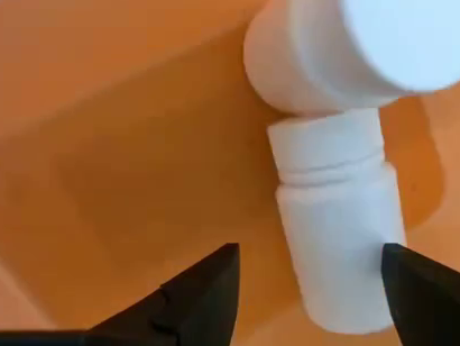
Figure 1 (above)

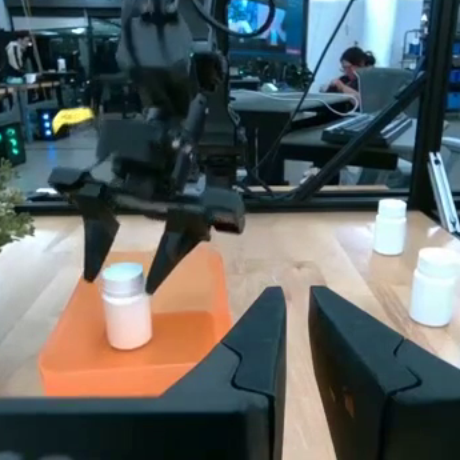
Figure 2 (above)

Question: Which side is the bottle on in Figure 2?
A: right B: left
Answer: B

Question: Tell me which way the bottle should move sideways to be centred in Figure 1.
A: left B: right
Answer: A

